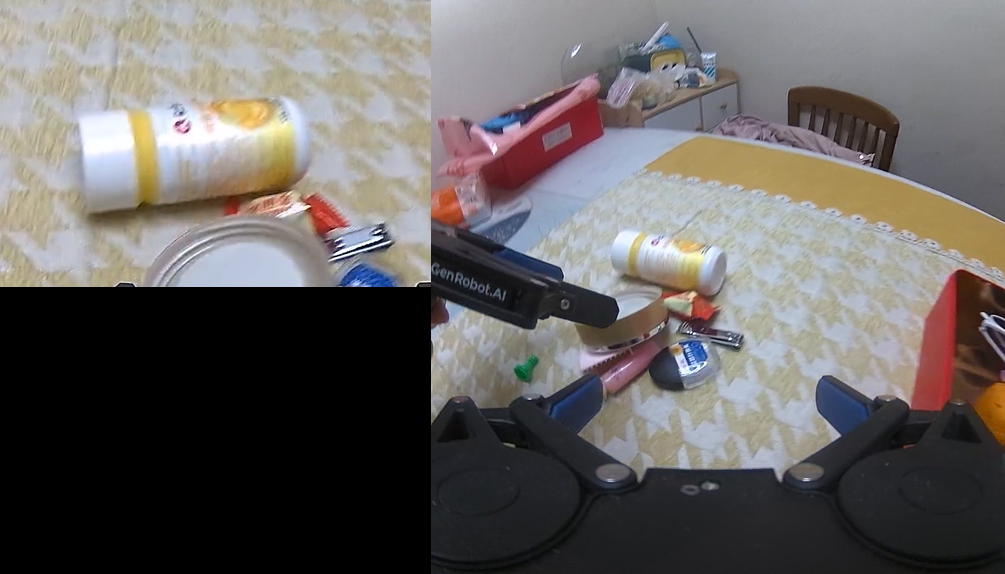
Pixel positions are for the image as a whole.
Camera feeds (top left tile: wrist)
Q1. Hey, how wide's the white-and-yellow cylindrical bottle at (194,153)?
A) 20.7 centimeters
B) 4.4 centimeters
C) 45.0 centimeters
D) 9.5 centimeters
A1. B

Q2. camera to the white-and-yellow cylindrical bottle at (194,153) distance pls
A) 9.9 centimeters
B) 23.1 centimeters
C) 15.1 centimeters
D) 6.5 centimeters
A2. B

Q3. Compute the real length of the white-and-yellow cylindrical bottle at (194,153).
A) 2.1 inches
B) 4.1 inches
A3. B

